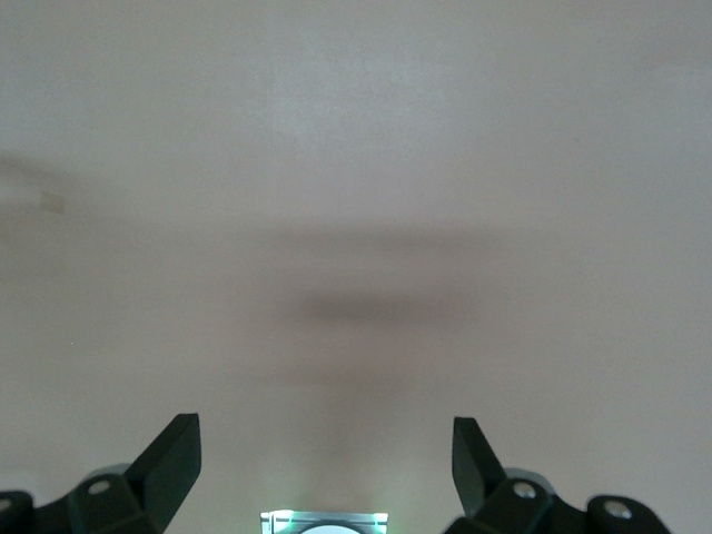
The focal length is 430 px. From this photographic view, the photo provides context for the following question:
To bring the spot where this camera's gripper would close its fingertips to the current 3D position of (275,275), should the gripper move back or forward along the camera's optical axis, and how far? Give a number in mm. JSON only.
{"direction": "forward", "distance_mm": 399}

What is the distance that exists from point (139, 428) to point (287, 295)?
0.31 metres

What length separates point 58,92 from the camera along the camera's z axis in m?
0.51

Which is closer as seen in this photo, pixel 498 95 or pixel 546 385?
pixel 498 95

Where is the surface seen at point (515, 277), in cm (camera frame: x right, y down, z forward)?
(20.5, 1.2, 56.3)

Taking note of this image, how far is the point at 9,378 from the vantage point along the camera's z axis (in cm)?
60.3

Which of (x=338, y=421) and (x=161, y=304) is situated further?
(x=338, y=421)

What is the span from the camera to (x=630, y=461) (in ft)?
2.08

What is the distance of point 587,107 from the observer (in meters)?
0.51

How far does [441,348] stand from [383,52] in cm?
38.0

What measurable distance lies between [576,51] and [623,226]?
22.1 centimetres

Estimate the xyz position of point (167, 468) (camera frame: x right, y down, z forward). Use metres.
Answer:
(-0.056, 0.058, 0.124)

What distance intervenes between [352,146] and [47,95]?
0.37m

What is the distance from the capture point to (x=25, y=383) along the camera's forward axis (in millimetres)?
605

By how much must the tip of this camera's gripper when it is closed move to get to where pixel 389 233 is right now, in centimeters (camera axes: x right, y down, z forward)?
(5.0, -10.5, 38.4)

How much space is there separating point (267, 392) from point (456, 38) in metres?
0.51

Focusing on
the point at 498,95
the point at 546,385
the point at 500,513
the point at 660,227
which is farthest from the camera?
the point at 546,385

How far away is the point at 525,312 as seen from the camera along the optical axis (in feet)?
1.89

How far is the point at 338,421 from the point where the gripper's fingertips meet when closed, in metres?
0.48

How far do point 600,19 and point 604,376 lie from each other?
455mm

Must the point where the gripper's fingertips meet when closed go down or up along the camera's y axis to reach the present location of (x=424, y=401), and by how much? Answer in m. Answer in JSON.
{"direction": "down", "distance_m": 0.128}

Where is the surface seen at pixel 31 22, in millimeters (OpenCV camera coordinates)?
(-373, -281, 488)

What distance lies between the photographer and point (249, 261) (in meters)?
0.56

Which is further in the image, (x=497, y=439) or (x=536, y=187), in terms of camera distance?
(x=497, y=439)

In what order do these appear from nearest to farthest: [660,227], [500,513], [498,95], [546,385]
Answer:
[500,513] < [498,95] < [660,227] < [546,385]

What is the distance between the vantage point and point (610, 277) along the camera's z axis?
562 millimetres

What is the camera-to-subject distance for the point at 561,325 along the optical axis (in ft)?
1.90
